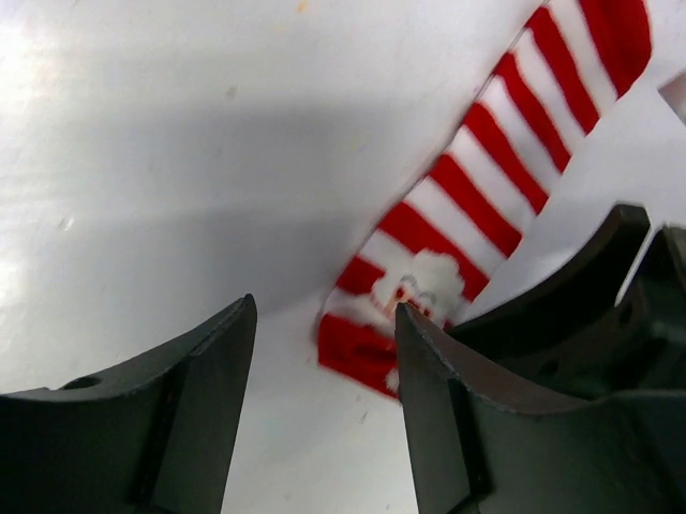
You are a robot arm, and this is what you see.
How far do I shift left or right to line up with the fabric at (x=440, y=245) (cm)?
Right: 5.8 centimeters
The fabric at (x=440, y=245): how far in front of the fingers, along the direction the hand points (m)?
~0.069 meters
